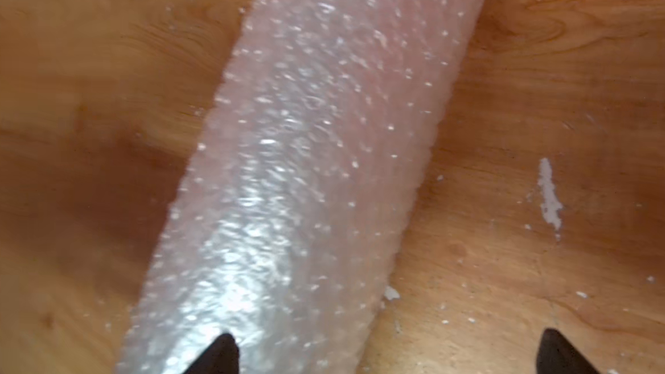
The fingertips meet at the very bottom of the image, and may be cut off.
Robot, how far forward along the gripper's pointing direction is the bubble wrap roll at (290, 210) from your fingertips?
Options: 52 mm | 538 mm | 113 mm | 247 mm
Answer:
52 mm
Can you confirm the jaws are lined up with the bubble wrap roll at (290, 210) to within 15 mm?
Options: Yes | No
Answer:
No
